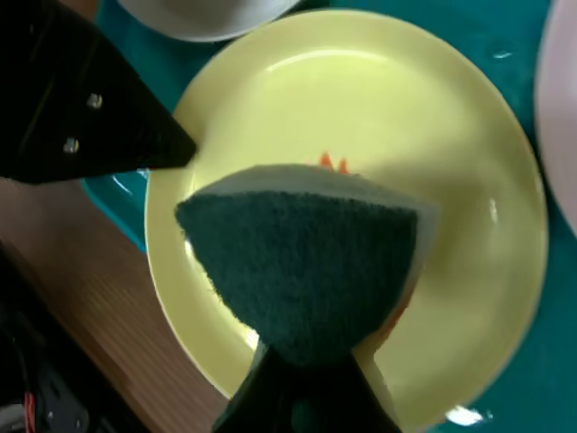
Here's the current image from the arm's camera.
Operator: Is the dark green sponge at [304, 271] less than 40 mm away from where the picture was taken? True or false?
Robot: false
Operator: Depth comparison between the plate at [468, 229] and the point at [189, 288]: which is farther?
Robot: the point at [189, 288]
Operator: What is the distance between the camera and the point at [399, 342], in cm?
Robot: 17.8 cm
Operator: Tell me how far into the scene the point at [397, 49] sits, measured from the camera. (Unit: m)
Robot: 0.160 m
